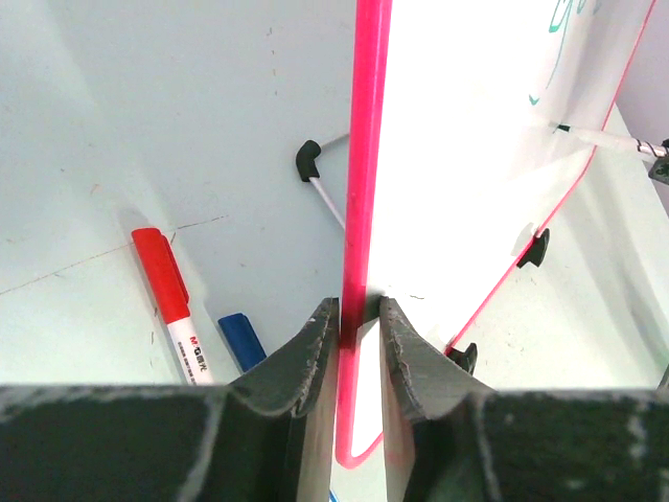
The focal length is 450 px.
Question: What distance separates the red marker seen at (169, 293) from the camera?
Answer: about 201 mm

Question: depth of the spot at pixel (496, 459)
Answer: about 31 mm

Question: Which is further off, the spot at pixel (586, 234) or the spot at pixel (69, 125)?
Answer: the spot at pixel (586, 234)

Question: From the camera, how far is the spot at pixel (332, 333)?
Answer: about 115 mm

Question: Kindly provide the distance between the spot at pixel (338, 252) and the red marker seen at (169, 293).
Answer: about 105 mm

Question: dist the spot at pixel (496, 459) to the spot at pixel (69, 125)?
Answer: about 231 mm

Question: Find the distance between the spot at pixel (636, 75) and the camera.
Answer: about 682 mm

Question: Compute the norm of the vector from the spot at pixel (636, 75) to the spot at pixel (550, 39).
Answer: about 664 mm

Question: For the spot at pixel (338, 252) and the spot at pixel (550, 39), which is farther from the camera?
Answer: the spot at pixel (338, 252)

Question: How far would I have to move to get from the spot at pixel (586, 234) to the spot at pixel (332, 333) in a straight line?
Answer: about 459 mm

